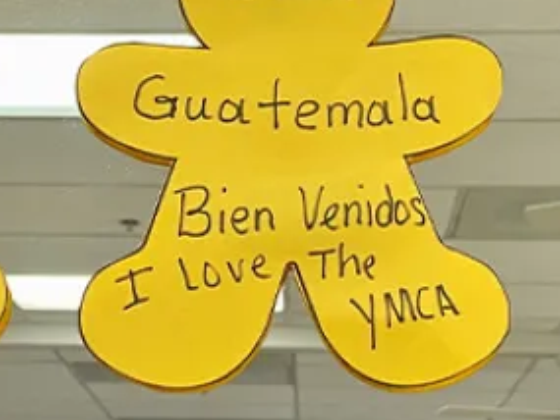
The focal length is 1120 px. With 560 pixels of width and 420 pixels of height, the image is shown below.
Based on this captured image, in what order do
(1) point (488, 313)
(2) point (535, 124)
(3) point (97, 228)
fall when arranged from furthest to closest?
(3) point (97, 228)
(2) point (535, 124)
(1) point (488, 313)

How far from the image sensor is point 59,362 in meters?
4.24

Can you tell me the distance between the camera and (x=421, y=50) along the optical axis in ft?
2.86

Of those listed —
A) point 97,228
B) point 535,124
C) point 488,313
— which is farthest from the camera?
point 97,228

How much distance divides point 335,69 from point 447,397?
3813 mm

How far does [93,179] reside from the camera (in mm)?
2662

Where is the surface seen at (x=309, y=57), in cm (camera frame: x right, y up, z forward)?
(2, 12, 88)

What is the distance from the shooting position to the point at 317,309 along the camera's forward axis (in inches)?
30.7

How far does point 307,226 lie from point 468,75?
0.17m

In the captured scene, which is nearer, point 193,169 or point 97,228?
point 193,169

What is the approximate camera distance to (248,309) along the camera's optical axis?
78 centimetres

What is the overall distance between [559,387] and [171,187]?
3792 millimetres

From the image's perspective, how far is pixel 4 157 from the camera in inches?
100

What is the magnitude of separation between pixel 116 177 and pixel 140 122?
1815 mm

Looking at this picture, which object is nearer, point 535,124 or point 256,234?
point 256,234

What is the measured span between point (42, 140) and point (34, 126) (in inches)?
2.3

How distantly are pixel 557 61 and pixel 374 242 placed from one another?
1387 mm

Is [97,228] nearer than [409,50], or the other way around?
[409,50]

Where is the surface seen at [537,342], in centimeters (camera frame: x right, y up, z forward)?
(87, -45, 378)

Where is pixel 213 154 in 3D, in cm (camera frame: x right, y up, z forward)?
(-5, 4, 84)

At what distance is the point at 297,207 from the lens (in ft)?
2.68

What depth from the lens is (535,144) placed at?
2443mm

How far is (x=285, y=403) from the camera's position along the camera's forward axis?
4.83m
